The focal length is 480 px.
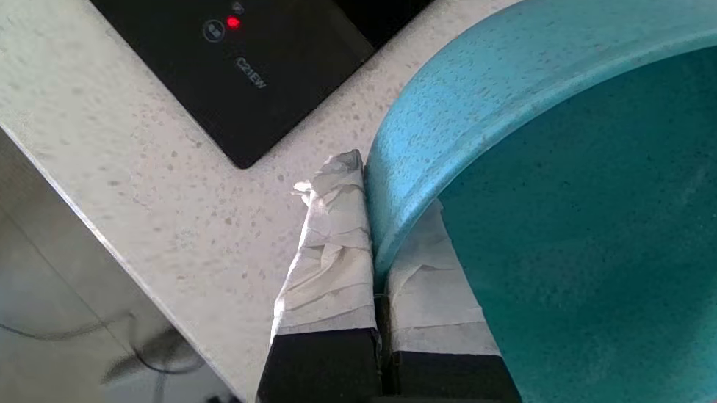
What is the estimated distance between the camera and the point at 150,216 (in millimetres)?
287

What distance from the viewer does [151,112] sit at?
27.8cm

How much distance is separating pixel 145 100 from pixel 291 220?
0.114 m

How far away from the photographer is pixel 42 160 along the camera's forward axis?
0.922 feet

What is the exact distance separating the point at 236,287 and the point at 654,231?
0.718 feet

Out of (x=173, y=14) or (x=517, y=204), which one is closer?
(x=517, y=204)

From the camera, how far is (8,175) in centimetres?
118.3

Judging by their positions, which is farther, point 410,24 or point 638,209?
point 410,24

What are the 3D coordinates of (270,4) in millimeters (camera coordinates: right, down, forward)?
(-49, -109, 257)

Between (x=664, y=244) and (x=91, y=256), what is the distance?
1.337 meters

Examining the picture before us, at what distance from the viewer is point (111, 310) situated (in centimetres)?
124.9

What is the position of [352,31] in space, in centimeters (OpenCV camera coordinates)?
(-0.3, -9.3, 25.9)

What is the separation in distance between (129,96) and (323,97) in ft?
0.393

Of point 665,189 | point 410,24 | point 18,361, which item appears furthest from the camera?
point 18,361

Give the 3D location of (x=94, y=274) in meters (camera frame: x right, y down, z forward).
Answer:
(-0.715, 0.200, 1.230)

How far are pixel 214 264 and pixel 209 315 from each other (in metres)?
0.034

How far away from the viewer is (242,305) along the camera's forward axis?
295 millimetres

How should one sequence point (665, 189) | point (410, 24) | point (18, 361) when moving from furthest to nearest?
point (18, 361)
point (410, 24)
point (665, 189)

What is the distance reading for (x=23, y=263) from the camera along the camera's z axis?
122.7 cm

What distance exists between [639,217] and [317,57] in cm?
17.1

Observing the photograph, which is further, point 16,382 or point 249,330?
point 16,382

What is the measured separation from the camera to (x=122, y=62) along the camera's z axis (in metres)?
0.273

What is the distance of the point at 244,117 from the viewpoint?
10.64 inches
